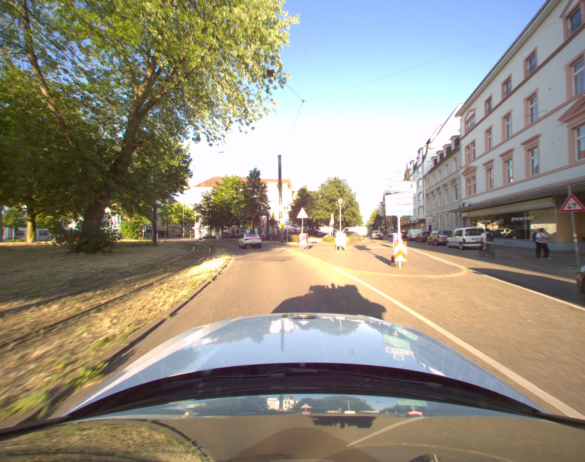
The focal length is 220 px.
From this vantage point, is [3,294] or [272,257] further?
[272,257]

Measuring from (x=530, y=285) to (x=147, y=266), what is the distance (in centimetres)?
1459

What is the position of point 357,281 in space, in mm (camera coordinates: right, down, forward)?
(1799, 1519, 6491)

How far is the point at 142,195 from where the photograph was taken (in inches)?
560

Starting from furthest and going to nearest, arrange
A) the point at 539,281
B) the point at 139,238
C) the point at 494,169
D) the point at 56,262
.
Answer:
1. the point at 139,238
2. the point at 494,169
3. the point at 56,262
4. the point at 539,281

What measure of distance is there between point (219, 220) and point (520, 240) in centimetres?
4400

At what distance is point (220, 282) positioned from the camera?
695cm

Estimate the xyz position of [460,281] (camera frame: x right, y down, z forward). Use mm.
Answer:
(4822, 1502, 6420)

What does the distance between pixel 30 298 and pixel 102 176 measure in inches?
326

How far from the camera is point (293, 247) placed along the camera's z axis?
21139 millimetres

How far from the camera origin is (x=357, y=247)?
65.1 ft

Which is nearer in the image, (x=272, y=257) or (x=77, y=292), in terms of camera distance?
(x=77, y=292)

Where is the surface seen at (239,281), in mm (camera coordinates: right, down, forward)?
(-1832, 1636, 7002)

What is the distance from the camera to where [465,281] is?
6.41m

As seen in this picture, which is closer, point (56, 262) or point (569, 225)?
point (56, 262)

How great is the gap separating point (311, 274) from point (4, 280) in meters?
9.21

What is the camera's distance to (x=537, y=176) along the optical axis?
15.4 m

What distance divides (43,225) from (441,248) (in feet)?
274

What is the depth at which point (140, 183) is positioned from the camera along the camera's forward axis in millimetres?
12916

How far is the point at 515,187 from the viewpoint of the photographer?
17724 millimetres

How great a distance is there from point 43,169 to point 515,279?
19.6 m

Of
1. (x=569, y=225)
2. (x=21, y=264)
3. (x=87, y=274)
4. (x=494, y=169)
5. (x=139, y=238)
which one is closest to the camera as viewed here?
(x=87, y=274)

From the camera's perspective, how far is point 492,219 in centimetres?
2575
